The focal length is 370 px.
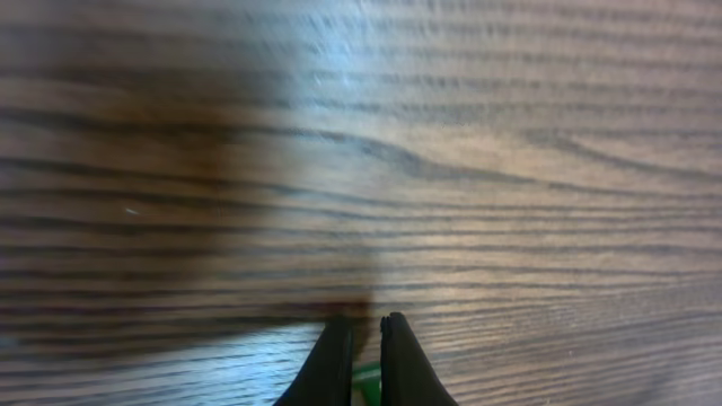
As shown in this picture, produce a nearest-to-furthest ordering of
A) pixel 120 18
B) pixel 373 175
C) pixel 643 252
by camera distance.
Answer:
pixel 120 18 → pixel 373 175 → pixel 643 252

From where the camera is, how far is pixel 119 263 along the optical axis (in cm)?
8.3

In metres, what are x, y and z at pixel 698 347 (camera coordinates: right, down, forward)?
(0.159, 0.068, 0.172)

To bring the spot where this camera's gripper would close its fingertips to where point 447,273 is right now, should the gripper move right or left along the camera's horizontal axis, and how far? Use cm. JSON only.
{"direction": "right", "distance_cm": 2.7}

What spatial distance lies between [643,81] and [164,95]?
144mm

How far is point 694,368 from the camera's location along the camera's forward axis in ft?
0.57

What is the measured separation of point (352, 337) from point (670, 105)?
0.443 feet

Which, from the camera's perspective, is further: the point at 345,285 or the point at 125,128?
the point at 345,285

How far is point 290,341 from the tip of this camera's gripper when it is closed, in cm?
2.1

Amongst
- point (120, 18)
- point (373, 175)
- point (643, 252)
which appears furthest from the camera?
point (643, 252)

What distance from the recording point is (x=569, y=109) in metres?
0.11

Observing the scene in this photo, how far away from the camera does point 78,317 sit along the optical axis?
83mm

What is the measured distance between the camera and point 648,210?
0.449 ft

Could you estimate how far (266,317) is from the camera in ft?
0.32

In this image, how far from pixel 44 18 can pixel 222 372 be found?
8.8cm

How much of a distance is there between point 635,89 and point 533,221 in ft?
0.18

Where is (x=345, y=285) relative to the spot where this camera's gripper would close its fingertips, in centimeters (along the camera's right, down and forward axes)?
(-0.4, -1.1, 0.8)

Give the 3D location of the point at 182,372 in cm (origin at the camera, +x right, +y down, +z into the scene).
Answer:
(-4.7, 4.4, 9.4)

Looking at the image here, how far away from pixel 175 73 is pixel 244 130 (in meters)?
0.02

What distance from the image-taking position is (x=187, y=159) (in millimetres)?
83

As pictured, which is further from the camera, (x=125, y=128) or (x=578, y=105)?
(x=578, y=105)

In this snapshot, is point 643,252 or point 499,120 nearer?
point 499,120

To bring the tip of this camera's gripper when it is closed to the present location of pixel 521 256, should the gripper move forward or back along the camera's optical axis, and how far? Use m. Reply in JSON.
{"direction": "forward", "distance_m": 0.027}

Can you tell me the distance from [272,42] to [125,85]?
32mm

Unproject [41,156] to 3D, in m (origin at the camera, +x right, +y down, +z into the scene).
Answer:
(-0.065, -0.010, 0.074)

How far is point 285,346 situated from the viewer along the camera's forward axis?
0.333ft

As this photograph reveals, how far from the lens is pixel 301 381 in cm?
6.2
